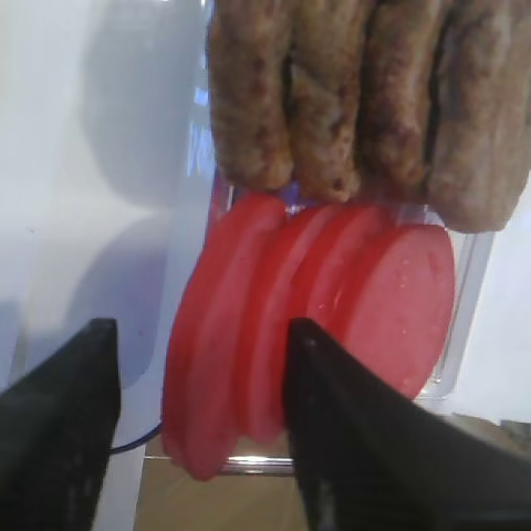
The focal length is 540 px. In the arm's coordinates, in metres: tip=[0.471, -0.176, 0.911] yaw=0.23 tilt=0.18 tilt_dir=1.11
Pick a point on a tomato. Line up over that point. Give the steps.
Tomato: at (260, 349)
Going straight down, the gripper lands at: (199, 346)
Error right in the picture ≈ 0.019 m
Error up in the picture ≈ -0.008 m
Picture right, in the arm's axes = (cos(yaw), sin(yaw)) = (cos(0.23), sin(0.23)) = (0.974, 0.228)
Picture up, in the arm's axes = (-sin(yaw), cos(yaw)) = (-0.228, 0.974)
Move = error right × picture right + error up × picture up = 0.019 × (0.974, 0.228) + (-0.008) × (-0.228, 0.974) = (0.020, -0.003) m
Goal = tip + move = (0.471, -0.176) + (0.020, -0.003) = (0.491, -0.179) m
Length of the move = √(0.020² + (-0.003)²) = 0.02022 m
Lined up before the move (within 0.02 m)? 0.02022 ≥ 0.02, so no
